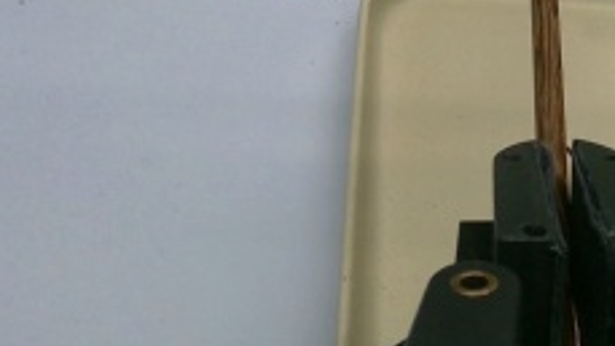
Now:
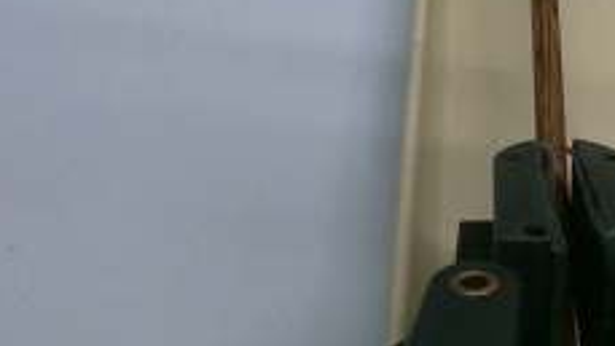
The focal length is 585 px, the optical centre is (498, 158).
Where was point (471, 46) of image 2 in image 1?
[408, 243]
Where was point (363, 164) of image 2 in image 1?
out of view
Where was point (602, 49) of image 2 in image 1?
hidden
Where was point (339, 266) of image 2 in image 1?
out of view
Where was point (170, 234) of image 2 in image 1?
out of view
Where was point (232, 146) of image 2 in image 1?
out of view
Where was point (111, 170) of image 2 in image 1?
out of view
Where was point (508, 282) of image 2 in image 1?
on the gripper
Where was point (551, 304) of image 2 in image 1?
on the gripper
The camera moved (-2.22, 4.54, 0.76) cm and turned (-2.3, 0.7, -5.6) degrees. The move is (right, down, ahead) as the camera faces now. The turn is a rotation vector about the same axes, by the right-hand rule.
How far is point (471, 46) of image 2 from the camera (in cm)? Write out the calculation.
Match in image 1: (408, 243)
Lens distortion: small
Corrected for the turn = (408, 243) rotated by (2.3, -0.7, 5.6) degrees = (394, 210)
Shift in y = 210 - 46 = 164 px
Pixels from centre = 210 - 158 = 52 px
Depth = (focal length · move down - pixels from centre · move ahead) / shift = (585 · 4.54 - 52 · 0.76) / 164 = (2655.9 - 39.52) / 164 = 2616.38 / 164 = 16.0 cm
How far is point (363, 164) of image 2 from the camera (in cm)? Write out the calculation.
Match in image 1: out of view, so can't triangulate
Estimated depth ≈ 13.1 cm
